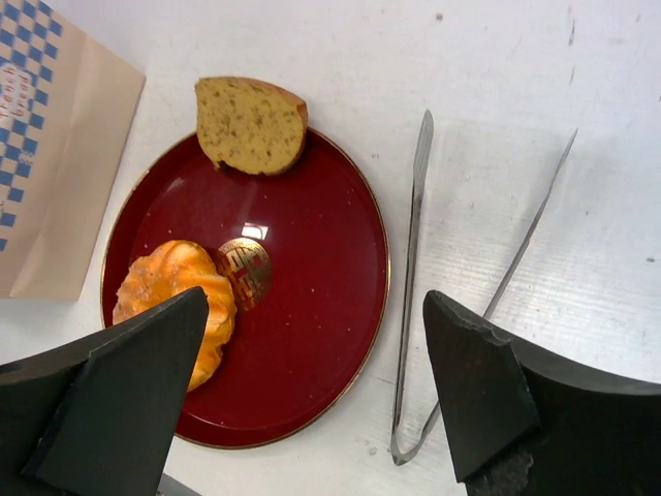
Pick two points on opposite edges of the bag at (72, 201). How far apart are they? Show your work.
Physical size ≈ 28.6 cm
Endpoints: (72, 25), (72, 299)
Size in the image = 299 - 25 = 274 px
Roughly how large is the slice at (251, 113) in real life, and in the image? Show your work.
Physical size ≈ 8.1 cm
Endpoints: (251, 79), (251, 174)
Size in the image = 174 - 79 = 95 px
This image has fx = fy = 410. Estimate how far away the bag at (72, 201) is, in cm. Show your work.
Depth = focal length * physical size / size in the image = 410 * 28.6 / 274 = 42.8 cm
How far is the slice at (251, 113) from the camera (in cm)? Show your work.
Depth = focal length * physical size / size in the image = 410 * 8.1 / 95 = 35.0 cm
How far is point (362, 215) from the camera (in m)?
0.353
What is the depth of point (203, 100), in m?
0.366
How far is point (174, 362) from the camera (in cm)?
11.9
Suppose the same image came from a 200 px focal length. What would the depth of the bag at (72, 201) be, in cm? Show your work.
Depth = focal length * physical size / size in the image = 200 * 28.6 / 274 = 20.9 cm
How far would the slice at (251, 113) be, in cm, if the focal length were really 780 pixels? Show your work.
Depth = focal length * physical size / size in the image = 780 * 8.1 / 95 = 66.5 cm
